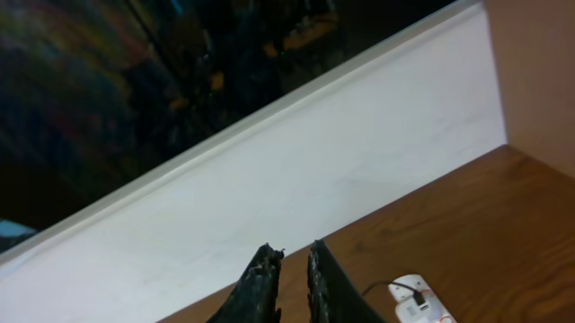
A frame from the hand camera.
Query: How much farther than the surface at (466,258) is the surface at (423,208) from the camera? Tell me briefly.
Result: Approximately 13.7 centimetres.
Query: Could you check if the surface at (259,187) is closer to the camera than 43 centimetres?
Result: no
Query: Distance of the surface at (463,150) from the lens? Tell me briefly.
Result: 74.6 centimetres from the camera.
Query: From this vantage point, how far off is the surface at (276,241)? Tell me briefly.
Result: Around 76.0 centimetres.
